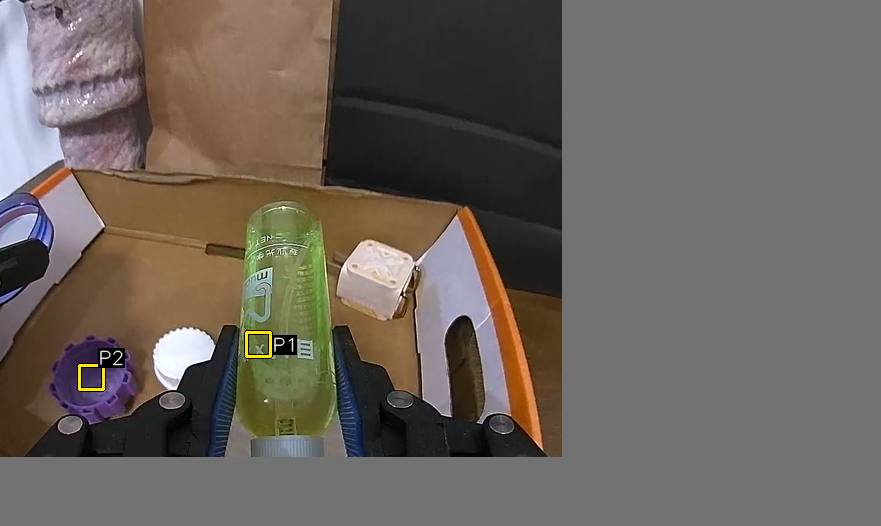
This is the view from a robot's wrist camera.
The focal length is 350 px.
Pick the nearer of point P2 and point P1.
point P1
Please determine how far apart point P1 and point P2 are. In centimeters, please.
13.1 cm
